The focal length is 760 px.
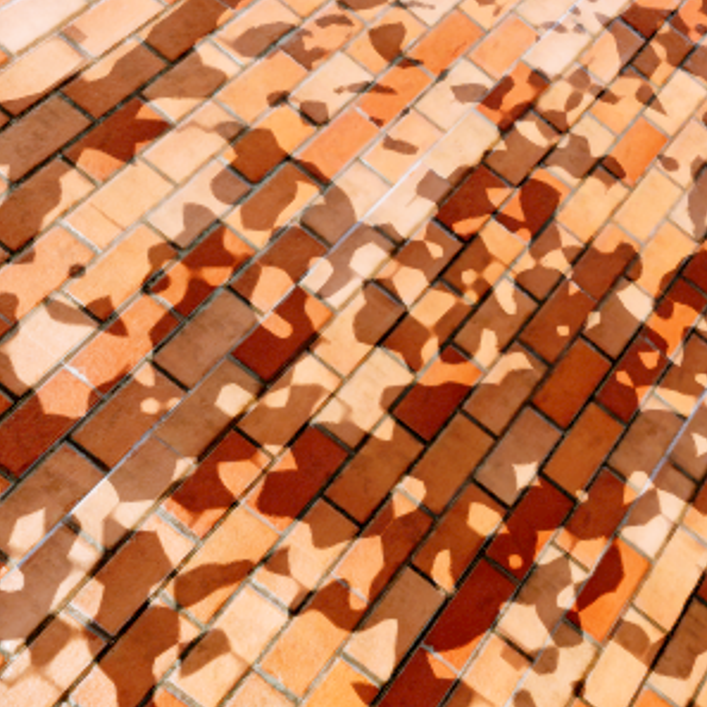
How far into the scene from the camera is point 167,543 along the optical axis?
1.69 meters

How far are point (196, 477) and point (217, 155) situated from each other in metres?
0.83

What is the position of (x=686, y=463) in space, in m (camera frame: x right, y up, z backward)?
(0.88, -0.29, -1.87)

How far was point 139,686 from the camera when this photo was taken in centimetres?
158

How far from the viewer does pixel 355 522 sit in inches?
68.5

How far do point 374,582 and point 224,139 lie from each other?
1.18 meters

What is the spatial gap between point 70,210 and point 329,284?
62 cm

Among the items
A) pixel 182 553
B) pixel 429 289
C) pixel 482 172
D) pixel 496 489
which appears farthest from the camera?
pixel 482 172

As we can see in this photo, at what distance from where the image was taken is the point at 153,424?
1.79 meters

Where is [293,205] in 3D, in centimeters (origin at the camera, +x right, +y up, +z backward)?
(-13, 36, -203)

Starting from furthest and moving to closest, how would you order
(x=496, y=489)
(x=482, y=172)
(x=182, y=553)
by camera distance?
(x=482, y=172) → (x=496, y=489) → (x=182, y=553)

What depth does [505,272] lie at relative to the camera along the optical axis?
2.02m

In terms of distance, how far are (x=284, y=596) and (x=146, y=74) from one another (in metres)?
1.36

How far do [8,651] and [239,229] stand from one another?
3.45ft

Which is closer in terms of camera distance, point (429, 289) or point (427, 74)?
point (429, 289)

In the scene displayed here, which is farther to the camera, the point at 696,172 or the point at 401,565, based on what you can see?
the point at 696,172

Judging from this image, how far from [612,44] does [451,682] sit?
1934 millimetres

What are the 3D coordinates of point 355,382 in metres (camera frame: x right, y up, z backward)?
(0.02, -0.08, -1.87)

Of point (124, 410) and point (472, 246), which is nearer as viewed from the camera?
point (124, 410)

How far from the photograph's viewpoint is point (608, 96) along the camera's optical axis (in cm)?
228

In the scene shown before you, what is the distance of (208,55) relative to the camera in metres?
2.16

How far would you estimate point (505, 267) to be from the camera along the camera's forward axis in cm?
202

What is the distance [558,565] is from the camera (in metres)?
1.74
